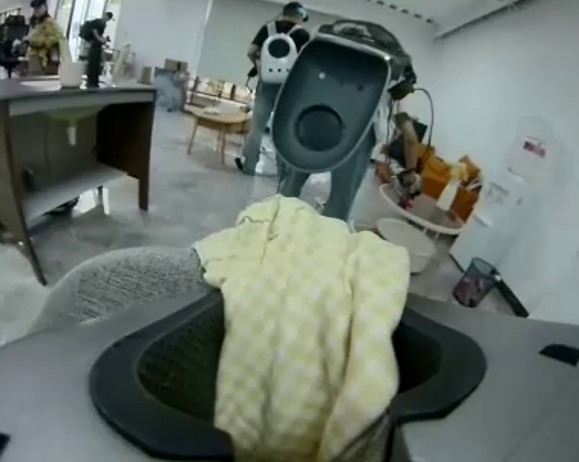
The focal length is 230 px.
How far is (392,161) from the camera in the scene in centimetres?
298.2

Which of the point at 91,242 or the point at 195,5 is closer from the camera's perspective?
the point at 91,242

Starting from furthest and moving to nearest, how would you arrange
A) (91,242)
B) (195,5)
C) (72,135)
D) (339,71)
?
(195,5)
(91,242)
(72,135)
(339,71)

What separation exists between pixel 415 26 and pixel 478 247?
3.858 meters

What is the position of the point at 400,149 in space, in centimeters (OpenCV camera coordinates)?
(161.2, -112.4, 299.2)

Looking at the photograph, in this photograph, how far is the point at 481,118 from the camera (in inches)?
77.77

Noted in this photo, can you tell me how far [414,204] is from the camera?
1.437 m

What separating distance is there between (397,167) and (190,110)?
3.635 meters

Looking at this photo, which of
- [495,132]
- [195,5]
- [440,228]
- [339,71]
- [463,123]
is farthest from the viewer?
[195,5]

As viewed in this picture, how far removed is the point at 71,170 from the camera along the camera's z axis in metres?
0.949

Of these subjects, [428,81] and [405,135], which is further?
[428,81]

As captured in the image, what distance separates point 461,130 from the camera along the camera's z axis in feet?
7.704

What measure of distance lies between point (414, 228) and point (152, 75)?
16.027ft

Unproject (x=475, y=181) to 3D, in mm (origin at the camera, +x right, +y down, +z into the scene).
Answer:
(1900, -419, 1960)

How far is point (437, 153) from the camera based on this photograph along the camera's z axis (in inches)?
113.29

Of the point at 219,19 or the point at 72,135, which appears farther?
the point at 219,19

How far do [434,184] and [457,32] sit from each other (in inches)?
114.44

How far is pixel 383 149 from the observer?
10.691 ft

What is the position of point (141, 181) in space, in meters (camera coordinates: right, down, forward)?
(-0.870, -0.261, 1.199)

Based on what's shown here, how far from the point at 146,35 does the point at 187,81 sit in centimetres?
141.4

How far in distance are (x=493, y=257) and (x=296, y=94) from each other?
5.806 ft

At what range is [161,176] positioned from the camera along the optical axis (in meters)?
1.681

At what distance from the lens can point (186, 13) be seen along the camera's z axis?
278.1cm
